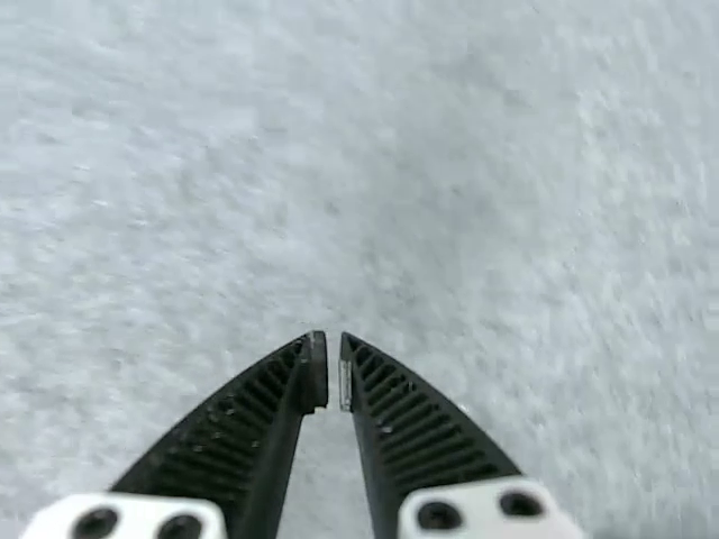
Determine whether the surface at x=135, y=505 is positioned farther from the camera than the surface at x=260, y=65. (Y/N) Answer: N
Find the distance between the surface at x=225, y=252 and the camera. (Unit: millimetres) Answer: around 237 mm
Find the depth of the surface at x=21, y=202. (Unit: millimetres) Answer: around 220 mm
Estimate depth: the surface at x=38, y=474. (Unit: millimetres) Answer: around 214 mm
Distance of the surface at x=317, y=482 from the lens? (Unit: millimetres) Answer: around 240 mm
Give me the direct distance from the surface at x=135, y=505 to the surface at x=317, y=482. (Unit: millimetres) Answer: around 182 mm
